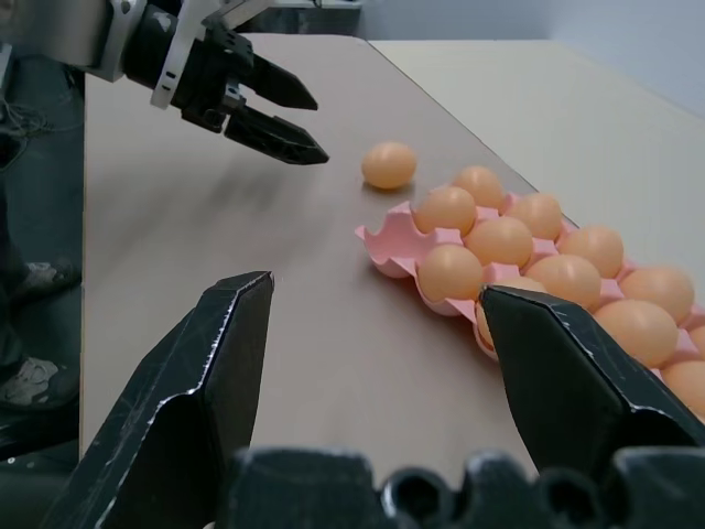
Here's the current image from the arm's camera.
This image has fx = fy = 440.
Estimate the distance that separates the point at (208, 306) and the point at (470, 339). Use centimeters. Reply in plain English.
The real-world distance between the point at (208, 306) and the point at (470, 339) is approximately 23.0 cm.
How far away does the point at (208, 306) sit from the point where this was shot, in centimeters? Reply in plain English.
Relative to the camera, the point at (208, 306) sits at a depth of 7.3 cm.
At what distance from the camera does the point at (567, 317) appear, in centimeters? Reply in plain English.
The point at (567, 317) is at a depth of 7.3 cm.
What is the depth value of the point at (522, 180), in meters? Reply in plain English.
From where the picture was taken, the point at (522, 180) is about 0.420 m away.
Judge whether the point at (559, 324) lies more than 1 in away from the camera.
Yes
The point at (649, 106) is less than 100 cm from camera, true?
Yes
